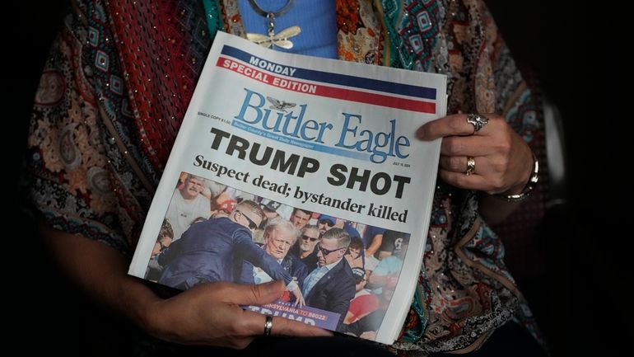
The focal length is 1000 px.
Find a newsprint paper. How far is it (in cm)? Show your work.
Position in the image: (302, 184)
Edge pixels: (161, 179), (431, 194)
Size in pixels = sqrt((431 - 161)**2 + (194 - 179)**2) = 270 px
Physical size ~ 28.2 cm
Distance = focal length * physical size / size in pixels = 1000 * 28.2 / 270 = 104.4 cm
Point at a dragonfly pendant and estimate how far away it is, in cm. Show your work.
Position in the image: (275, 38)
Edge pixels: (249, 40), (300, 31)
Size in pixels = sqrt((300 - 249)**2 + (40 - 31)**2) = 52 px
Physical size ~ 5.9 cm
Distance = focal length * physical size / size in pixels = 1000 * 5.9 / 52 = 113.5 cm
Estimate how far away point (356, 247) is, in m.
1.03
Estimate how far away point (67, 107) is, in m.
1.15
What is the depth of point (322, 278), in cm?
102.9
